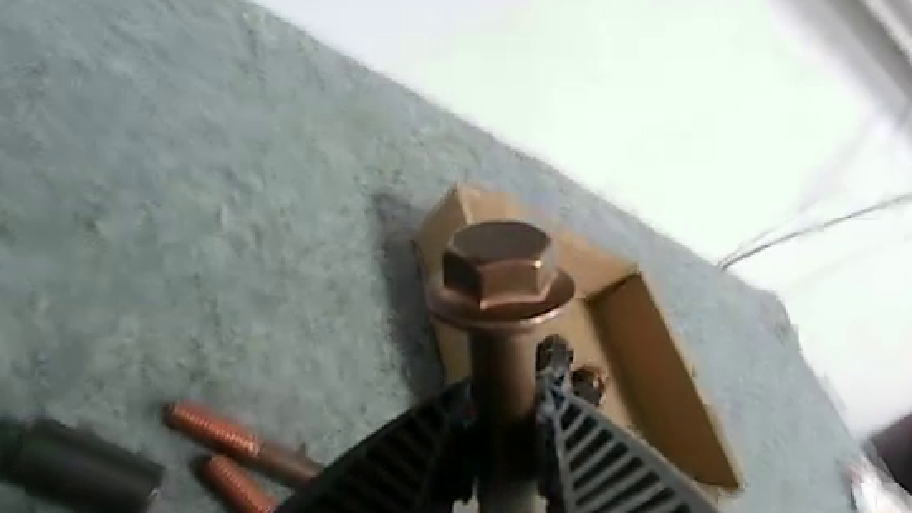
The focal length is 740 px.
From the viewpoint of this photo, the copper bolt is 10.6 centimetres away.
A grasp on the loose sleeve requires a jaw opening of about 1.9 centimetres.
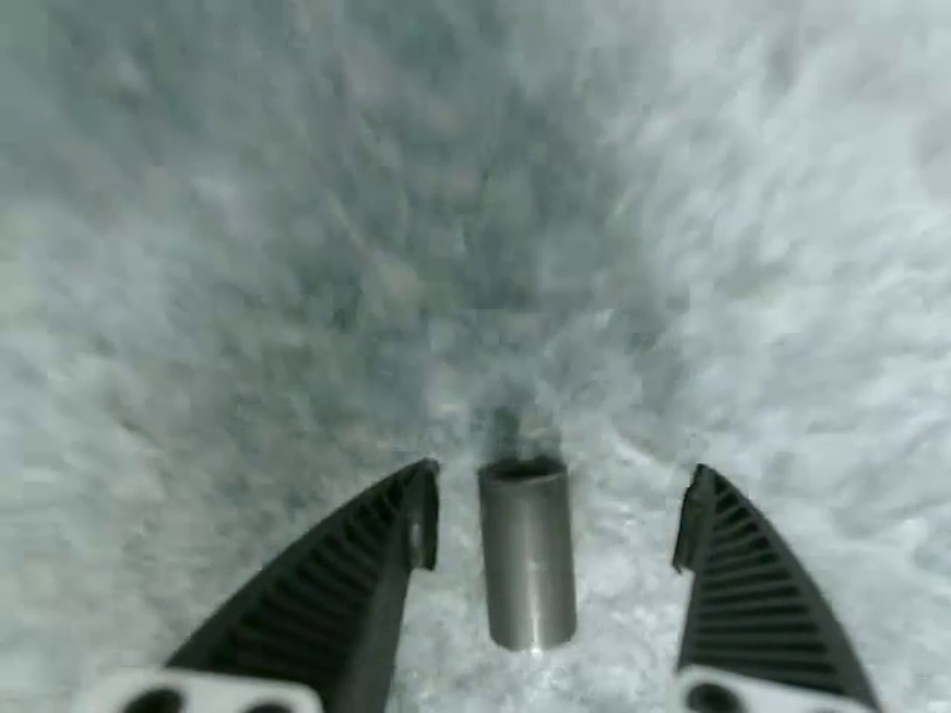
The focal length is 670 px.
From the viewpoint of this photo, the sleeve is 12.6 centimetres away.
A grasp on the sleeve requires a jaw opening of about 1.7 centimetres.
